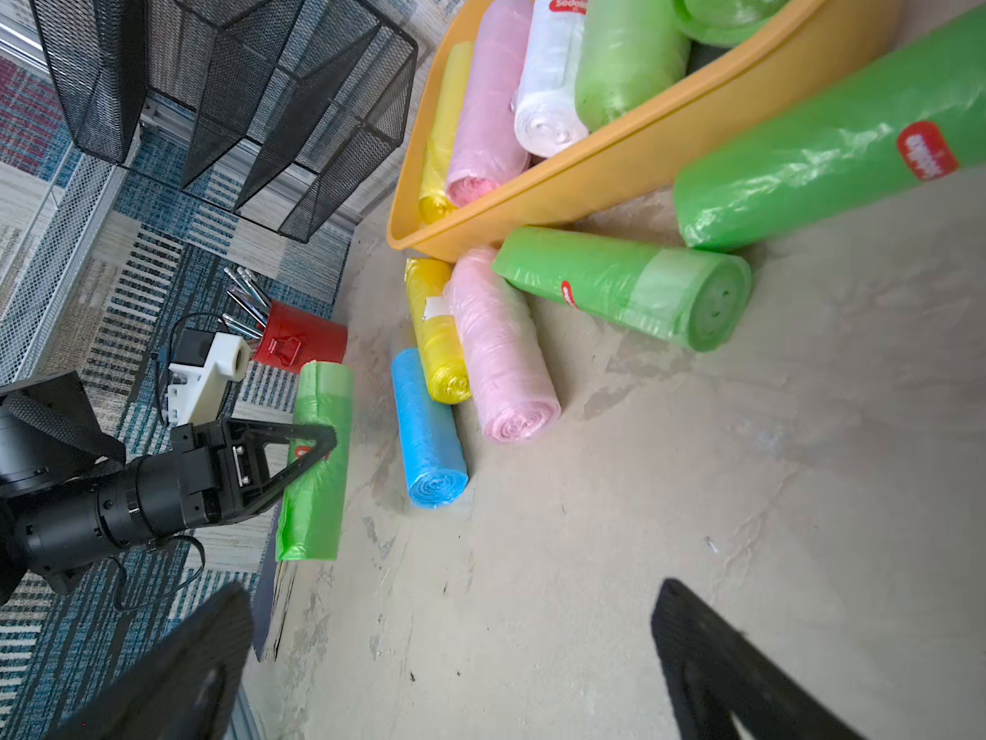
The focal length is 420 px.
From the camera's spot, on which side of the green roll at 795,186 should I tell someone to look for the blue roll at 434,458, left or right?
Left.
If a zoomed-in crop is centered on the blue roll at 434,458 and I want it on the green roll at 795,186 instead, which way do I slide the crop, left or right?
Right.
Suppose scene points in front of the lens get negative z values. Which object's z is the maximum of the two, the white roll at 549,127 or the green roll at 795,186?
The green roll.
